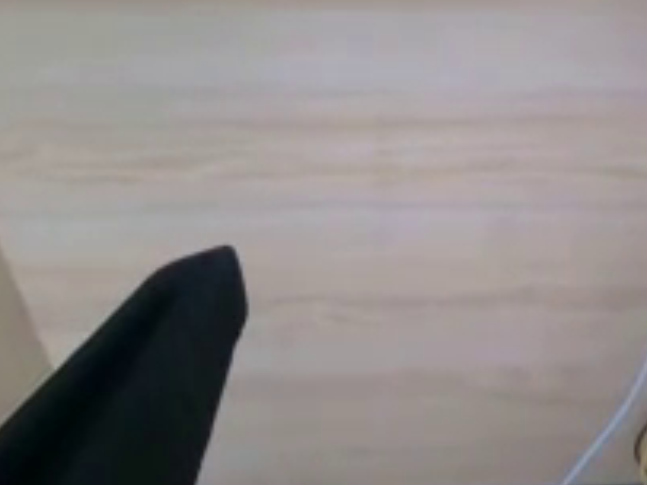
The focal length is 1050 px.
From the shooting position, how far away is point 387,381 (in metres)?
1.031

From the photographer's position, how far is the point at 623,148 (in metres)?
0.832

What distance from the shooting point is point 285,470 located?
1133 millimetres

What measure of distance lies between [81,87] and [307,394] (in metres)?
0.369

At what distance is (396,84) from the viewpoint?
81.4 centimetres

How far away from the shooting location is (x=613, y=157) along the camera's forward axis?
2.748ft

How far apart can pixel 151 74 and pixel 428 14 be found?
0.205 metres

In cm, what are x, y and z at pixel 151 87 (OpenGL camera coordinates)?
(-12.0, 10.8, -82.9)

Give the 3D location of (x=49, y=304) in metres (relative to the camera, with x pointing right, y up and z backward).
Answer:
(-0.227, -0.058, -0.977)

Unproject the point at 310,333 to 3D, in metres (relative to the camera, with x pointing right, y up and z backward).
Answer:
(-0.011, -0.087, -0.992)

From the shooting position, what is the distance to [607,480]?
3.640ft

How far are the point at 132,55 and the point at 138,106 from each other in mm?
43

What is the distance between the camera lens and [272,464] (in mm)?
1125

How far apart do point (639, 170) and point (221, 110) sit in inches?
12.94

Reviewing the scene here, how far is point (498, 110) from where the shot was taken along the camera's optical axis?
32.33 inches

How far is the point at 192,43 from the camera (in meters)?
0.802

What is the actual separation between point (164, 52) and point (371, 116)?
0.152 meters
